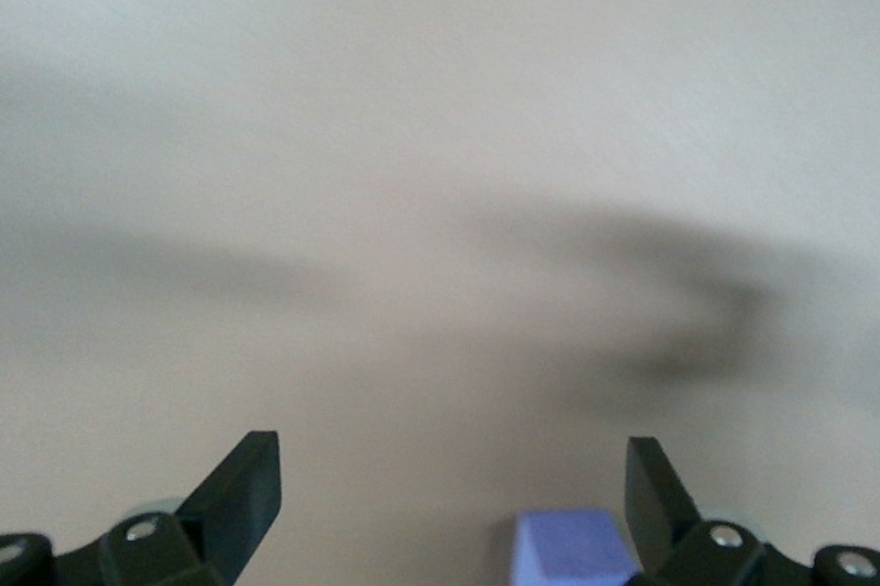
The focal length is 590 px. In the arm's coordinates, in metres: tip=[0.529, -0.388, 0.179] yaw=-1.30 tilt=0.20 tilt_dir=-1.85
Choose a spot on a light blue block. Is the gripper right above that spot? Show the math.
Light blue block: at (572, 556)
Where the gripper would land: (420, 293)
Gap right in the picture ≈ 0.078 m
Gap up in the picture ≈ -0.152 m
Picture right, in the arm's axes = (cos(yaw), sin(yaw)) = (cos(-1.30), sin(-1.30)) = (0.267, -0.964)
Picture up, in the arm's axes = (-sin(yaw), cos(yaw)) = (0.964, 0.267)
Move = gap right * picture right + gap up * picture up = 0.078 * (0.267, -0.964) + (-0.152) * (0.964, 0.267) = (-0.126, -0.116) m
Goal = tip + move = (0.529, -0.388) + (-0.126, -0.116) = (0.403, -0.504) m
Length of the move = sqrt((-0.126)^2 + (-0.116)^2) = 0.171 m
Lined up (within 0.02 m)? 0.171 >= 0.02, so no
